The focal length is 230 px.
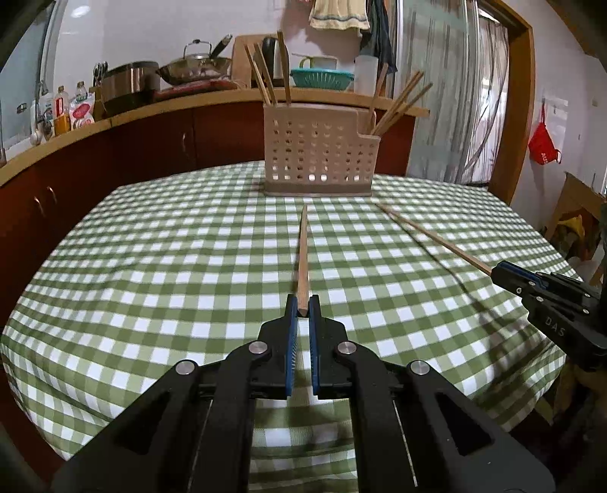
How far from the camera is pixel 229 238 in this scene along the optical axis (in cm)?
26.8

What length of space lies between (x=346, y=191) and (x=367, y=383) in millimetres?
344

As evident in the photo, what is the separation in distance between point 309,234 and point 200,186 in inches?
9.93

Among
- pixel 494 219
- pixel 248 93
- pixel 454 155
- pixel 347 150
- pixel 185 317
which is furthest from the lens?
pixel 454 155

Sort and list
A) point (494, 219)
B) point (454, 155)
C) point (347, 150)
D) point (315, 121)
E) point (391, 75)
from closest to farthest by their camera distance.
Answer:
1. point (315, 121)
2. point (347, 150)
3. point (494, 219)
4. point (391, 75)
5. point (454, 155)

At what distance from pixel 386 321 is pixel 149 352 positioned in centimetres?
19.5

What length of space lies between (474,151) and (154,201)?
217.7 centimetres

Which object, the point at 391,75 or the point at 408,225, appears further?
the point at 391,75

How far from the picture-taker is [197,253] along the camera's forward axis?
0.240 meters

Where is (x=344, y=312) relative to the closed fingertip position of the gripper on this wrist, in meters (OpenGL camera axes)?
(0.035, -0.022, -0.058)

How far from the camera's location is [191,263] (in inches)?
8.87

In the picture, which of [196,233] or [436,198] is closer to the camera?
[196,233]

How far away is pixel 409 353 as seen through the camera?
153mm

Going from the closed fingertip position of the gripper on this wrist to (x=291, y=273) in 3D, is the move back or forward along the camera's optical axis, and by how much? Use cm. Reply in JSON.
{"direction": "forward", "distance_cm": 9.4}

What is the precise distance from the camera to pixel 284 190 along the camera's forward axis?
36.5 centimetres

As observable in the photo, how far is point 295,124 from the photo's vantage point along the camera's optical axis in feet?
0.987

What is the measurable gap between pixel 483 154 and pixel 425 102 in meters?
0.802

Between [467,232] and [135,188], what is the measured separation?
65.2cm

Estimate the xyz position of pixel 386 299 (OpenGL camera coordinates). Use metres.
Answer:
(0.076, -0.049, -0.201)

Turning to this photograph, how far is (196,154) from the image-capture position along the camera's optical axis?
67.6 cm

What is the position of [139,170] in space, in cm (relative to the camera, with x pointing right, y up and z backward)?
(-60.2, 27.2, -67.2)

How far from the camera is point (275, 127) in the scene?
303 millimetres

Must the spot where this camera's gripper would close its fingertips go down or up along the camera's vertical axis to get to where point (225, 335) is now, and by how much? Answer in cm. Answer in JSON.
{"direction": "down", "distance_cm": 3.5}

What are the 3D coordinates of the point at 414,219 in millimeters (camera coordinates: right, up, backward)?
(173, 40, -333)

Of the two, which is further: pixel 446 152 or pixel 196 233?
pixel 446 152

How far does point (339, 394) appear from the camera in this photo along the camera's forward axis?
66 millimetres

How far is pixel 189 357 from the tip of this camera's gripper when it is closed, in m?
0.097
